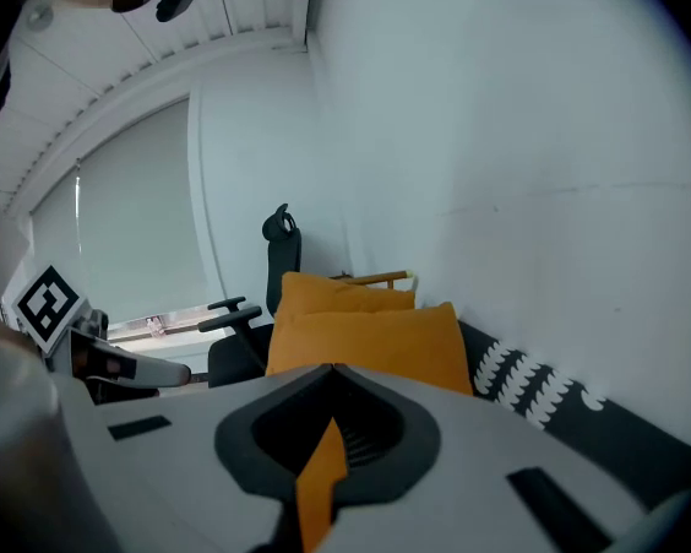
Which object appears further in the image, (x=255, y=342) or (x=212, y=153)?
(x=212, y=153)

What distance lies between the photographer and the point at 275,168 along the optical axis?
103.2 centimetres

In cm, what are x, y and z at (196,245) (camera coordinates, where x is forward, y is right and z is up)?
(112.5, -109.7, 23.0)

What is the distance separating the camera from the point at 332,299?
1.368ft

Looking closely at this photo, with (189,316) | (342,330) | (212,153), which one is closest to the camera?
(342,330)

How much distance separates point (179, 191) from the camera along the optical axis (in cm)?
102.4

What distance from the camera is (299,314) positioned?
0.386 meters

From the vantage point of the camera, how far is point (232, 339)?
94.9cm

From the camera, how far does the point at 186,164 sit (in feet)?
3.281

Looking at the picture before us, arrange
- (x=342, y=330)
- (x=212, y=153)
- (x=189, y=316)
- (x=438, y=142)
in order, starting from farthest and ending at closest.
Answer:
1. (x=189, y=316)
2. (x=212, y=153)
3. (x=438, y=142)
4. (x=342, y=330)

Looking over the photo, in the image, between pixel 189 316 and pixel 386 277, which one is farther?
pixel 189 316

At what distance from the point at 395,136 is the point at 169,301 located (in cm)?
183.1

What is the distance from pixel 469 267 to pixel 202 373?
69.55 inches

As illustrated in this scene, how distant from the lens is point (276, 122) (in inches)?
38.45

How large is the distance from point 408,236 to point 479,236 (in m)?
0.286

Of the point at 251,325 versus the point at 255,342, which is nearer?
the point at 255,342

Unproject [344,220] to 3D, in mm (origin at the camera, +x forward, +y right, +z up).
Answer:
(1135, -2, 355)

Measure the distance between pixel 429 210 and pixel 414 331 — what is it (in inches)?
14.07

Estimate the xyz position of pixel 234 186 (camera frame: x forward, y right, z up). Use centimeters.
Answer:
(100.1, -70.3, 57.6)

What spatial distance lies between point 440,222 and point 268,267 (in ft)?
3.194

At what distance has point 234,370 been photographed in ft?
2.162

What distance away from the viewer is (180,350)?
1.050 metres

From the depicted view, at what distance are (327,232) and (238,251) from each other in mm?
592
